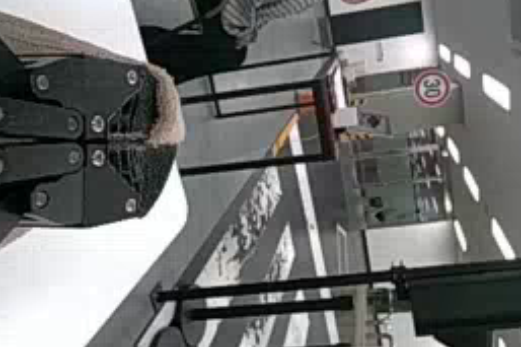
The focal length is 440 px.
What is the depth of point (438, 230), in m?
10.07
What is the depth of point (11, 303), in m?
0.41
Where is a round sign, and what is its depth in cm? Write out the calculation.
Pixel: (430, 82)
Opposite edges: (414, 88), (451, 88)
Apparent size = 451 − 414 = 37 px
Real size ≈ 48.2 cm
Depth = focal length × real size ÷ apparent size = 440 × 48.2 ÷ 37 = 573.2 cm
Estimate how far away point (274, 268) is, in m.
4.00
